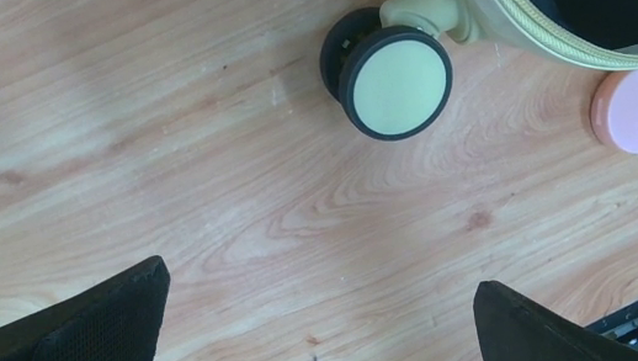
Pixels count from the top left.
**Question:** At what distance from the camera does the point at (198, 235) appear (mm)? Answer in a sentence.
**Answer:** Looking through the camera, the point at (198, 235) is about 306 mm away.

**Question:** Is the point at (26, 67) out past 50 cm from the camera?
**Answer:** No.

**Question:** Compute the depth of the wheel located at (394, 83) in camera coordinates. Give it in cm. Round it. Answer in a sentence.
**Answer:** Relative to the camera, the wheel located at (394, 83) sits at a depth of 25 cm.

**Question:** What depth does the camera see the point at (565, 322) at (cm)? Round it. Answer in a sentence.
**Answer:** The z-distance from the camera to the point at (565, 322) is 11 cm.

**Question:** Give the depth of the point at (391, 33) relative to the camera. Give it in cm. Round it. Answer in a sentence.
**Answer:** The distance between the lens and the point at (391, 33) is 24 cm.

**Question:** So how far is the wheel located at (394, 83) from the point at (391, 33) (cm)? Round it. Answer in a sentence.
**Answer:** The distance from the wheel located at (394, 83) to the point at (391, 33) is 2 cm.

